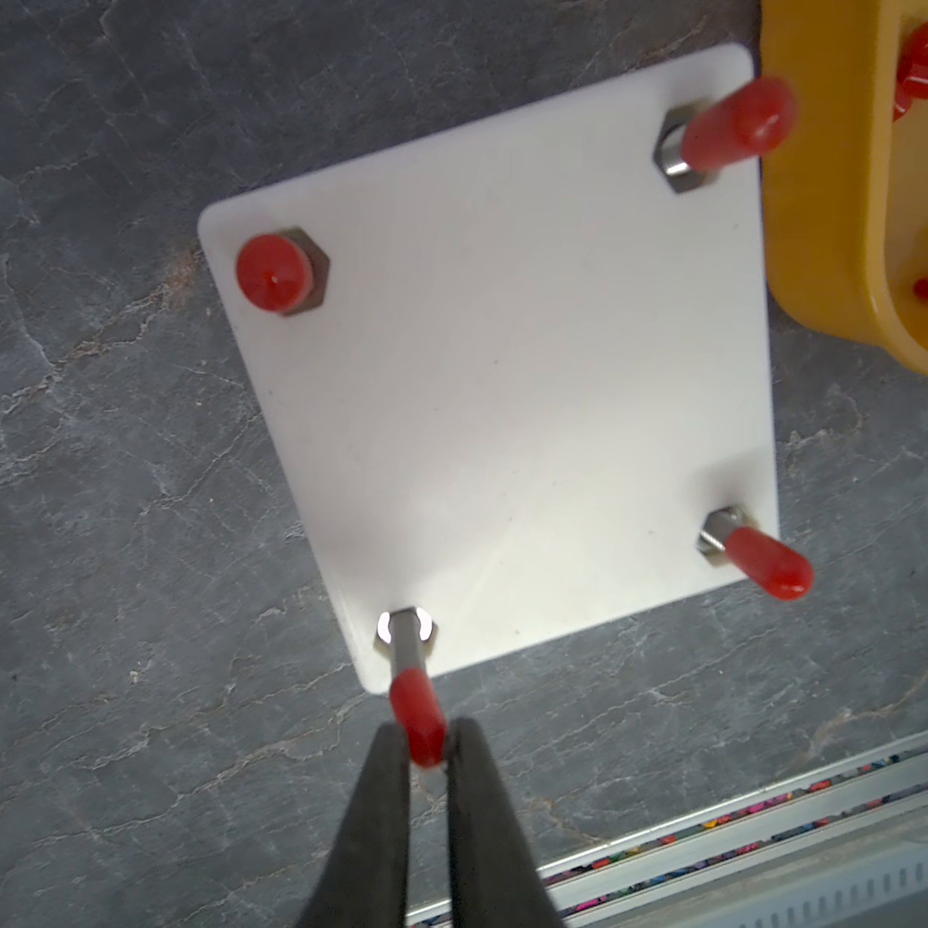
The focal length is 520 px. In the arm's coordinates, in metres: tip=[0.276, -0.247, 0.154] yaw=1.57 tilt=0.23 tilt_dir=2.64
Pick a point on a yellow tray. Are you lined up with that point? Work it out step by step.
Yellow tray: at (867, 230)
Spot straight below the gripper: (417, 752)
Offset right in the picture ≈ 0.139 m
Offset up in the picture ≈ 0.093 m
Picture right, in the arm's axes = (cos(yaw), sin(yaw)) = (cos(1.57), sin(1.57)) = (0.001, 1.000)
Picture up, in the arm's axes = (-sin(yaw), cos(yaw)) = (-1.000, 0.001)
Move = offset right × picture right + offset up × picture up = 0.139 × (0.001, 1.000) + 0.093 × (-1.000, 0.001) = (-0.093, 0.139) m
Target = tip + move = (0.276, -0.247) + (-0.093, 0.139) = (0.183, -0.108) m
Length of the move = √((-0.093)² + 0.139²) = 0.167 m
Lined up (within 0.02 m)? 0.167 ≥ 0.02, so no
